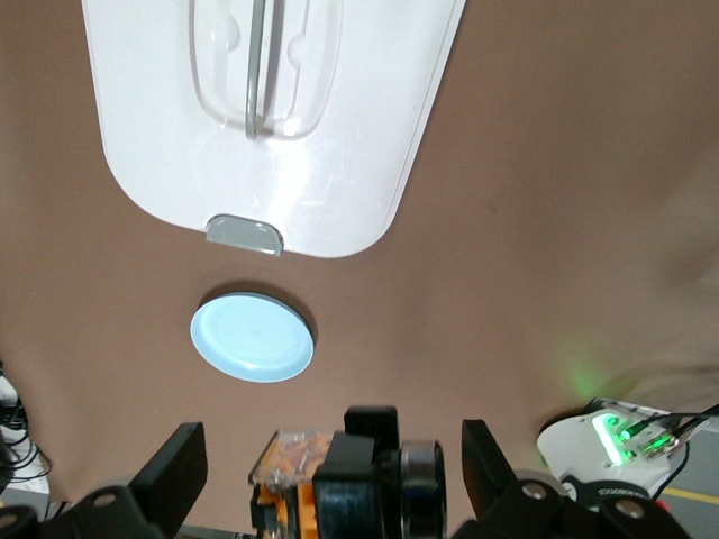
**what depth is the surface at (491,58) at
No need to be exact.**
0.42 metres

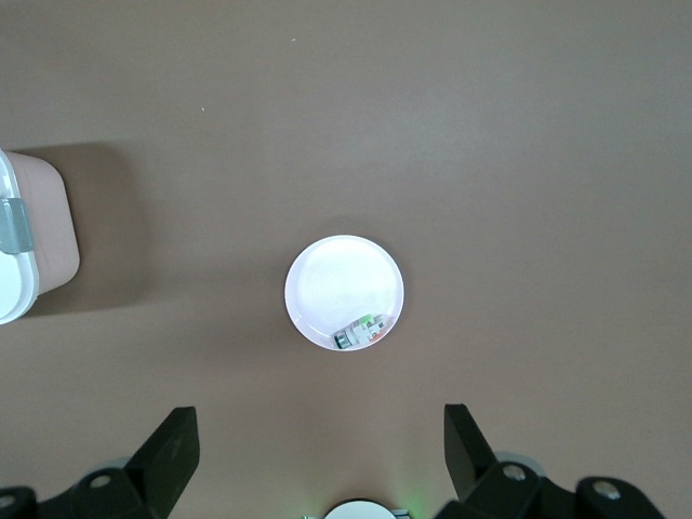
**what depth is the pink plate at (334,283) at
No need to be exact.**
0.66 metres

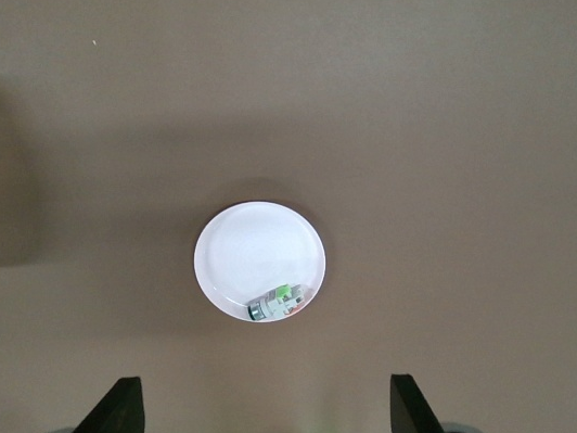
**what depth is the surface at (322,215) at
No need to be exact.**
0.59 metres

